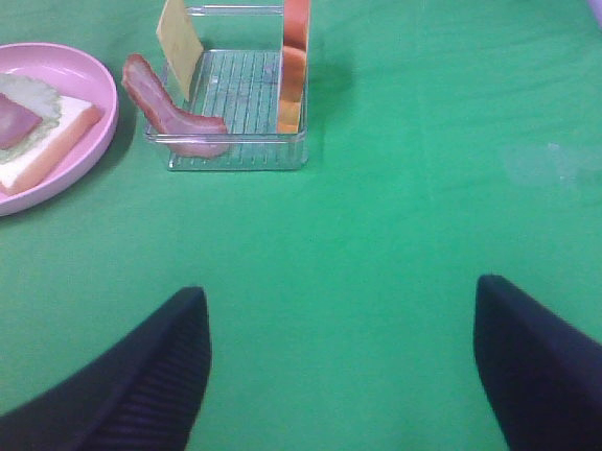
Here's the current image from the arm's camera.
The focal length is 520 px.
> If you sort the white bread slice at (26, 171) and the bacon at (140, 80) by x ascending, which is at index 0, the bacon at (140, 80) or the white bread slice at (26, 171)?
The white bread slice.
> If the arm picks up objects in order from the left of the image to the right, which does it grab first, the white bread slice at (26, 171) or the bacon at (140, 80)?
The white bread slice.
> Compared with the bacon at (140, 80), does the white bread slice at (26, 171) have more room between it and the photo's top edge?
Yes.
